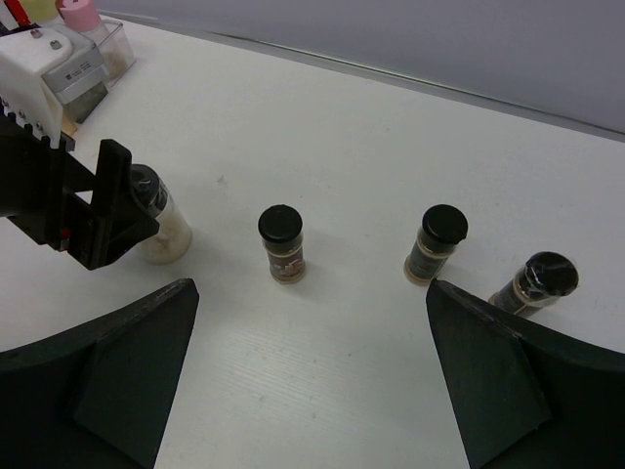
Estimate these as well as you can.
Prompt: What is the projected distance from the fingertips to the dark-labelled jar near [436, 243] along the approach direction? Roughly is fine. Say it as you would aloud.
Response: Fourteen centimetres

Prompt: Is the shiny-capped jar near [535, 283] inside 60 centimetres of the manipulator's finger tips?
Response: Yes

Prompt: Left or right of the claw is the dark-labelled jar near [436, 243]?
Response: Right

